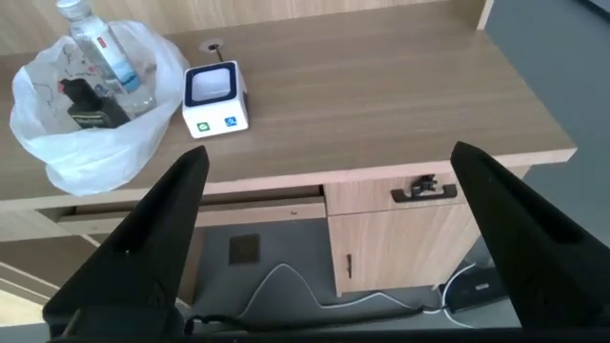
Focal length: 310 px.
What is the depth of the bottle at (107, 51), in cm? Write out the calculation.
Real size ≈ 5.6 cm
Opposite edges: (91, 63), (119, 44)
Size in pixels = √((119 − 91)² + (63 − 44)²) = 34 px
Distance = focal length × real size / size in pixels = 310 × 5.6 / 34 = 51.1 cm
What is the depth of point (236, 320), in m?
1.02
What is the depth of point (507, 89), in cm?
52.9
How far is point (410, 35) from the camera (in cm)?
66.5
